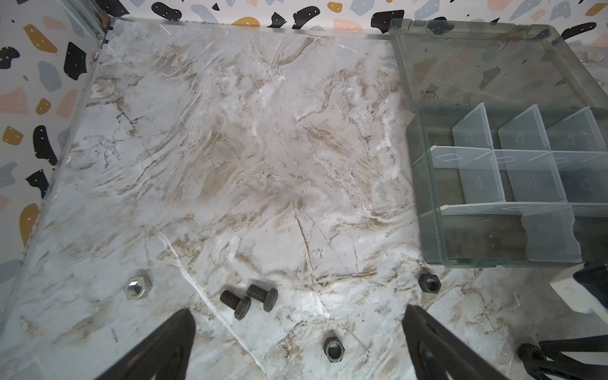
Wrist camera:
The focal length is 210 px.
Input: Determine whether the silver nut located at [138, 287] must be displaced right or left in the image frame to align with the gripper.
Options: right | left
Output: right
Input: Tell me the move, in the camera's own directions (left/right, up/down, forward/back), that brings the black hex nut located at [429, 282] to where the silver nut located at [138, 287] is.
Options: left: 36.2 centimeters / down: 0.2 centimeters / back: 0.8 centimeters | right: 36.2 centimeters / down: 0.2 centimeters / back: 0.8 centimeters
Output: left: 36.2 centimeters / down: 0.2 centimeters / back: 0.8 centimeters
